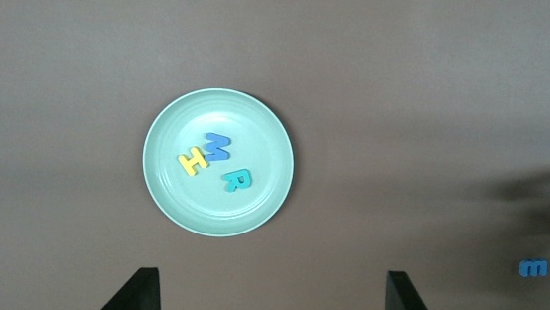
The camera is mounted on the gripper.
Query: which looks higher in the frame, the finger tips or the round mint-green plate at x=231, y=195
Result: In the frame, the round mint-green plate at x=231, y=195 appears higher than the finger tips.
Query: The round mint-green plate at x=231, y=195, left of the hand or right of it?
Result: Left, that's it.
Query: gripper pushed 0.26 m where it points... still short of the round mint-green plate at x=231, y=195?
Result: yes
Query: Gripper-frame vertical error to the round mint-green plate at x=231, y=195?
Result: Move 0.040 m down.
